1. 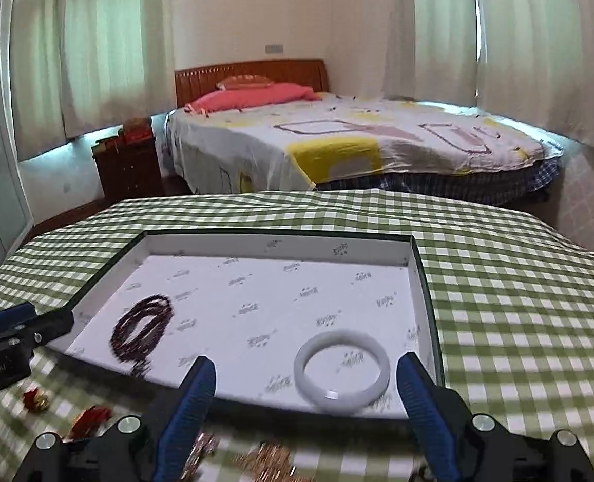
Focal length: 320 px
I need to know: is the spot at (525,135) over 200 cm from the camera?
No
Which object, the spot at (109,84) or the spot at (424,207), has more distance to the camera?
spot at (109,84)
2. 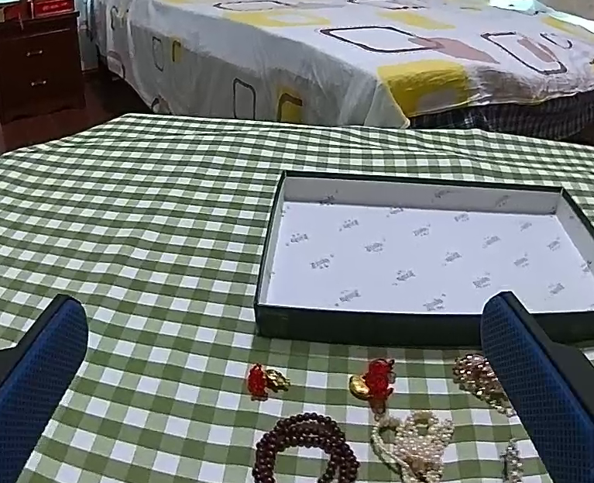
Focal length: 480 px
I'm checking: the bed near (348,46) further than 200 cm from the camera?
No
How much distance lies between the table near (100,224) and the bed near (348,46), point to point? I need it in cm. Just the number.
61.3
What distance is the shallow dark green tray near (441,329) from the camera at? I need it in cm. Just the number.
34.1
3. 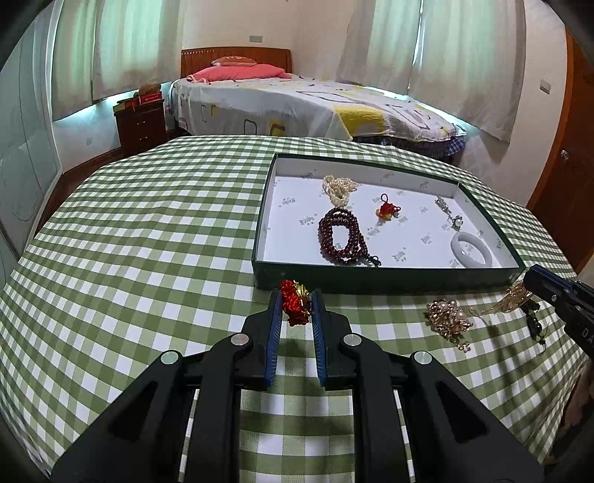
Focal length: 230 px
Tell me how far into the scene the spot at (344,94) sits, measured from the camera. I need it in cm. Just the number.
89.9
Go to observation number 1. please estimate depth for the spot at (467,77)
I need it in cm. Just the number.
143.4
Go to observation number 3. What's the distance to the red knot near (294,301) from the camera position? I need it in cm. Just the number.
11.6
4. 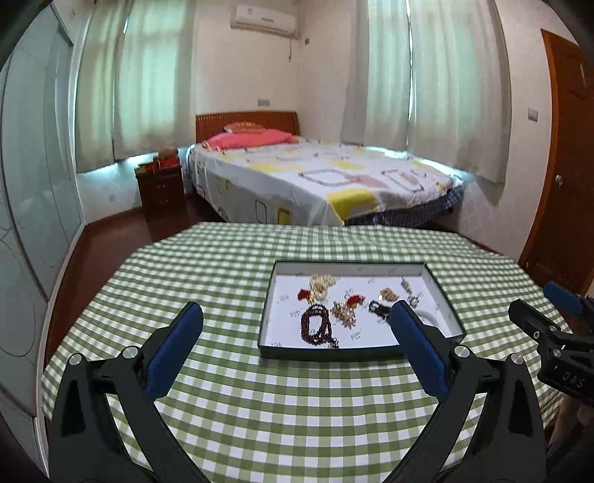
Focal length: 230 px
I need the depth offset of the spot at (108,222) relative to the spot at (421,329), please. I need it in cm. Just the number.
175.8
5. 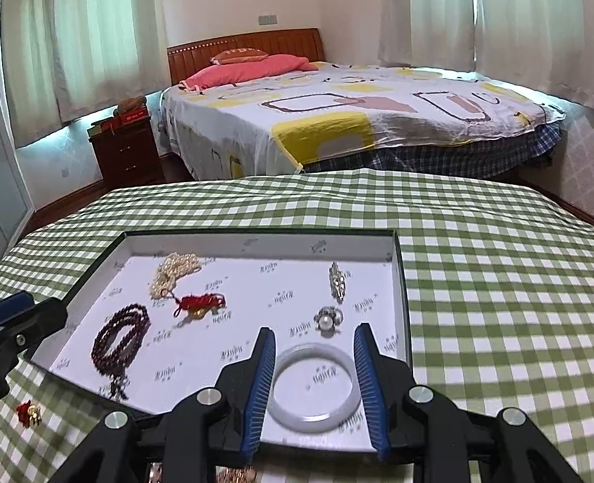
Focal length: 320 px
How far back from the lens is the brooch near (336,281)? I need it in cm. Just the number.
28.5
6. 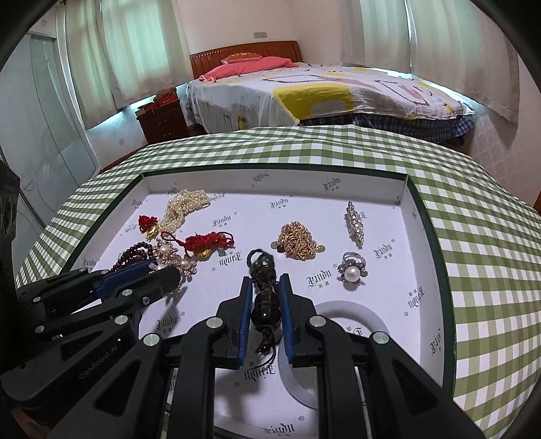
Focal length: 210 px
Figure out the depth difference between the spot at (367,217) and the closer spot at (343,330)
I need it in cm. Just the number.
10.2
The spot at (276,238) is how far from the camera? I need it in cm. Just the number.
17.4
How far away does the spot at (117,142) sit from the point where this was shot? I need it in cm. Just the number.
181.3
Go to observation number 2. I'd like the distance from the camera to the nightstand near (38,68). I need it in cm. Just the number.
186.4
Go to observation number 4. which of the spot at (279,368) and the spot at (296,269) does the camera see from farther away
spot at (296,269)
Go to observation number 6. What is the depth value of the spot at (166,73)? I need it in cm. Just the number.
152.3
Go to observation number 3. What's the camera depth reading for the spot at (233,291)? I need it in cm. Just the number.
18.1
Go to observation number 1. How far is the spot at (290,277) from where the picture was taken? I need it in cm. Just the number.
32.1
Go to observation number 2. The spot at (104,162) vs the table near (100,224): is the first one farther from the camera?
Yes
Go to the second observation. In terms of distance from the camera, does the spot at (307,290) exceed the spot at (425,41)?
No
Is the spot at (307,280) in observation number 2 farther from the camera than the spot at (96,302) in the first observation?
Yes
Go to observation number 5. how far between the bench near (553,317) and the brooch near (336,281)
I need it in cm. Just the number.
21.7
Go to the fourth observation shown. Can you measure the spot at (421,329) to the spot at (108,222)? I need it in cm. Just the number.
274.6
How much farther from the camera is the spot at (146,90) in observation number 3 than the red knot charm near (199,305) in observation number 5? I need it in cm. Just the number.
106.2
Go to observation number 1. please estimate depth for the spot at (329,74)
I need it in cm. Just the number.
267.0
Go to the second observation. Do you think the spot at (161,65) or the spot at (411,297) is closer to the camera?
spot at (411,297)
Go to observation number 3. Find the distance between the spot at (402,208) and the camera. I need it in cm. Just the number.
29.7
